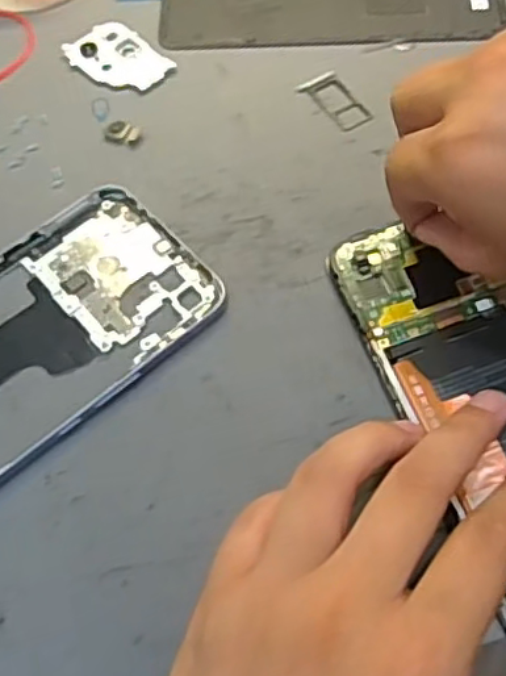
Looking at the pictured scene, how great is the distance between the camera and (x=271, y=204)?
0.310 metres

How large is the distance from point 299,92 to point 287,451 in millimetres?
164

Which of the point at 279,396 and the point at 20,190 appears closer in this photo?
the point at 279,396

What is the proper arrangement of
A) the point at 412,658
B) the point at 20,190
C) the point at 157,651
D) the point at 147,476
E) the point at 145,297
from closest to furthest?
the point at 412,658 → the point at 157,651 → the point at 147,476 → the point at 145,297 → the point at 20,190

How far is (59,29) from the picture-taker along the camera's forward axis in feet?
1.199

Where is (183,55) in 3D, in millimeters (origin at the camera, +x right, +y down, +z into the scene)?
(-30, -125, 350)

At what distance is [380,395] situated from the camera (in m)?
0.266

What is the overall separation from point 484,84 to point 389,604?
13.8 cm

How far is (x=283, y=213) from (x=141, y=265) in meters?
0.058

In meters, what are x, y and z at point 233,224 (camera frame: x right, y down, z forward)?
(-0.007, -0.044, 0.305)

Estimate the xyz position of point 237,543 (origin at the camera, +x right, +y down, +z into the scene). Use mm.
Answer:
(-4, 58, 222)

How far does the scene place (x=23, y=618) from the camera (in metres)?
0.240

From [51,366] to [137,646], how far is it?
0.101 meters

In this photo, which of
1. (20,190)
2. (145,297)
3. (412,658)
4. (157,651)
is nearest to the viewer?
(412,658)

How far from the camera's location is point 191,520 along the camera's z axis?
0.249 metres

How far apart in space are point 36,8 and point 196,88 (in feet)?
0.319

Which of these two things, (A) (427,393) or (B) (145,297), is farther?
(B) (145,297)

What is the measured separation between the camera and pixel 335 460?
0.220m

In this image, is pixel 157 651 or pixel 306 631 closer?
pixel 306 631

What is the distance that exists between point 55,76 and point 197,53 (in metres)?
0.063

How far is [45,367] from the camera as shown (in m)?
0.282

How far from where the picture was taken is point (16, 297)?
29.6 cm

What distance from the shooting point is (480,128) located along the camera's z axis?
20.3 centimetres
